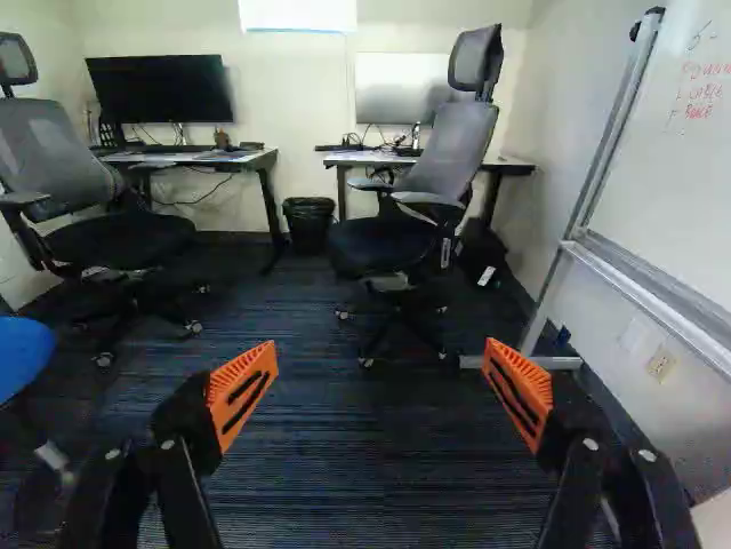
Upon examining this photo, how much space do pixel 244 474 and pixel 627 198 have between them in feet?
4.454

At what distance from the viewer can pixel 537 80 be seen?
1.585 meters

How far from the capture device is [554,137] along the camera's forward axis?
1.445m

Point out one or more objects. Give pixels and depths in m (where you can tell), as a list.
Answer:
- desks (344, 164)
- monitor (402, 87): 1.674 m

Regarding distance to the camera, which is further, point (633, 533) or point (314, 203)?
point (314, 203)

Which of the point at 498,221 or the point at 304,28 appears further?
the point at 498,221

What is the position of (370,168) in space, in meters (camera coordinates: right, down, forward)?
(-0.035, -0.848, 1.972)

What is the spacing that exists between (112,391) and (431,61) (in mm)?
2309

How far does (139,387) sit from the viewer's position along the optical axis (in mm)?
1116

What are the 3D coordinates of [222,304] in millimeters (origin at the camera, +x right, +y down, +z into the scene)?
(-897, 110, 1597)

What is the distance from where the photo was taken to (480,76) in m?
0.916

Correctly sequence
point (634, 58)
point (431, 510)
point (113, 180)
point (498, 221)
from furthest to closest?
point (498, 221), point (113, 180), point (431, 510), point (634, 58)

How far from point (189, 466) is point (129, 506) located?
0.073 feet

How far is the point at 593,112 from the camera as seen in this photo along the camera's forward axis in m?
1.179

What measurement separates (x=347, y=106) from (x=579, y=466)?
2.169 meters

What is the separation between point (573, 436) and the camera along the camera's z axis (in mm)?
109

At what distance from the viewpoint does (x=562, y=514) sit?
8.2 cm

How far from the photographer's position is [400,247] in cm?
109.6
